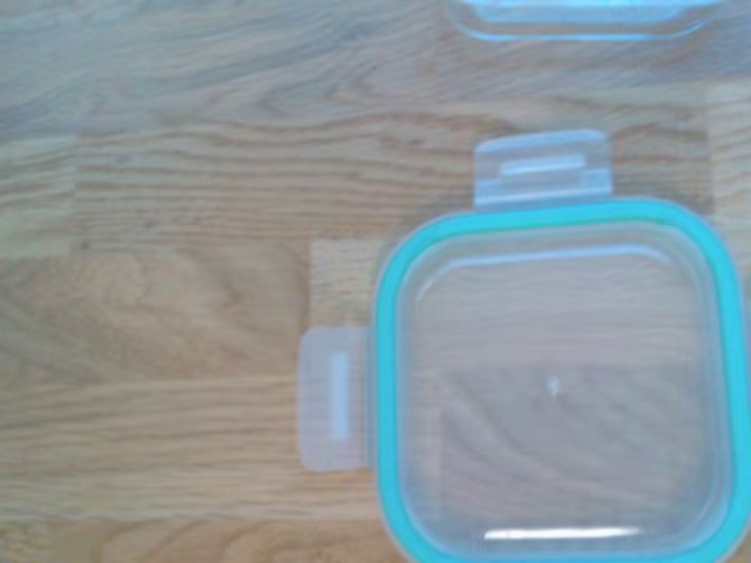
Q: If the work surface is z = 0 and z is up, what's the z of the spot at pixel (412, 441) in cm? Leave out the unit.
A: 0.0
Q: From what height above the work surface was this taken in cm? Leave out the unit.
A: 26.2
